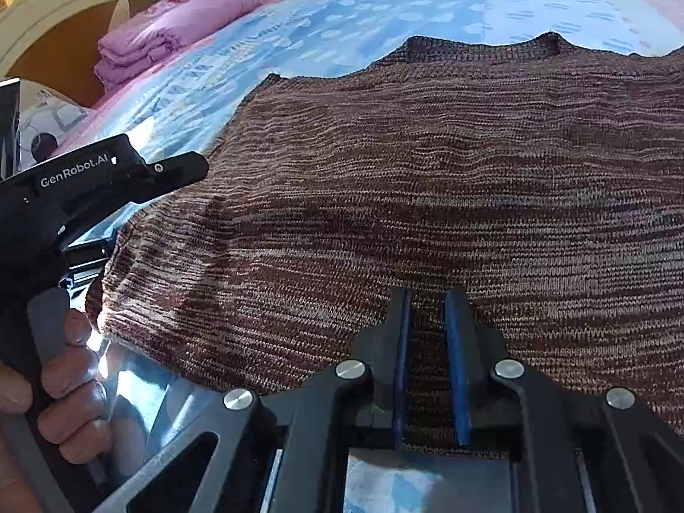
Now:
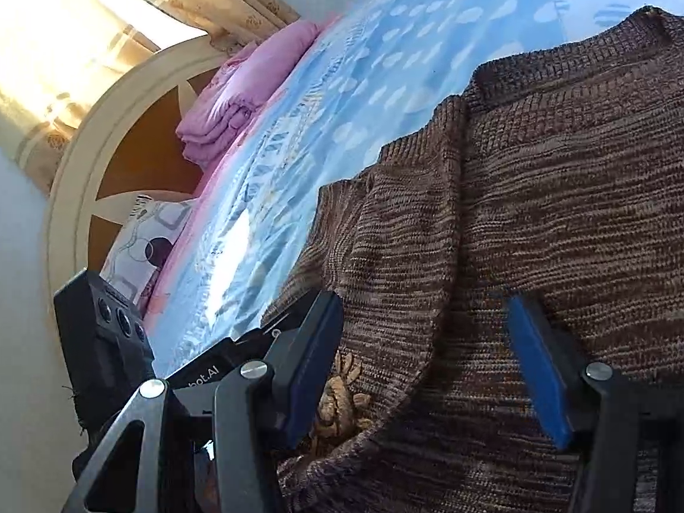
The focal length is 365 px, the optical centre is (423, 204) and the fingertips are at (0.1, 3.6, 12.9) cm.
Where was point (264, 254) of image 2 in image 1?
[166, 144]
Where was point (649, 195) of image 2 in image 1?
[516, 111]
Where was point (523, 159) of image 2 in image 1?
[431, 85]
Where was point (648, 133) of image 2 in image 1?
[524, 87]
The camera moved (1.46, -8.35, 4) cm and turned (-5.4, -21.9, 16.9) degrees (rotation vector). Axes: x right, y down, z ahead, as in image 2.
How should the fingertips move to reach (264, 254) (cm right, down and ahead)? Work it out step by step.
In image 1: (166, 144)
Lens distortion: noticeable, but triangulation still works here
Corrected for the turn = (166, 144) rotated by (5.4, 21.9, -16.9) degrees = (325, 168)
Disparity in y = 168 − 254 = -86 px
Pixels from centre = 168 − 204 = -36 px
Depth = (focal length × move down − pixels from centre × move ahead) ÷ disparity = (365 × (-8.35) − (-36) × 4) ÷ (-86) = (-3047.75 − (-144)) ÷ (-86) = -2903.75 ÷ (-86) = 33.8 cm
Right of the camera ≈ -15.9 cm
Down from the camera ≈ 5.0 cm
From the fingertips = (right, down, depth) − fingertips = (-15.9, 5.0, 33.8) − (0.1, 3.6, 12.9) = (-16.0, 1.4, 20.9) cm
Between the fingers? no
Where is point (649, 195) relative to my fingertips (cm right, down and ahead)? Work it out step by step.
In image 1: (516, 111)
Lens distortion: noticeable, but triangulation still works here
Corrected for the turn = (516, 111) rotated by (5.4, 21.9, -16.9) degrees = (647, 0)
Disparity in y = 0 − 195 = -195 px
Pixels from centre = 0 − 204 = -204 px
Depth = (focal length × move down − pixels from centre × move ahead) ÷ disparity = (365 × (-8.35) − (-204) × 4) ÷ (-195) = (-3047.75 − (-816)) ÷ (-195) = -2231.75 ÷ (-195) = 11.4 cm
Right of the camera ≈ 8.2 cm
Down from the camera ≈ -0.3 cm
From the fingertips = (right, down, depth) − fingertips = (8.2, -0.3, 11.4) − (0.1, 3.6, 12.9) = (8.1, -3.9, -1.5) cm
Between the fingers? no
